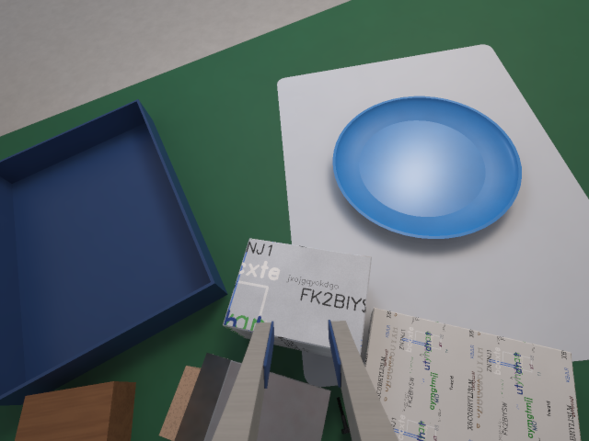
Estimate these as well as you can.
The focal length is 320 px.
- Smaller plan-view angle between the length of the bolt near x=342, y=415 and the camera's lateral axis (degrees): 77
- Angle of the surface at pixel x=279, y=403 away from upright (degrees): 51
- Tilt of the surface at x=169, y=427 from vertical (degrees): 90
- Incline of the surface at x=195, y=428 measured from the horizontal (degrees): 51
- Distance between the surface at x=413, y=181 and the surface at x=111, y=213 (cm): 30.6
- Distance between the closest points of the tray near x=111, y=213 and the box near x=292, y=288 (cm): 2.5
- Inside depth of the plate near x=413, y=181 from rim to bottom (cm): 0.9
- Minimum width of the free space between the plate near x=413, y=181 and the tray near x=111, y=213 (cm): 13.3
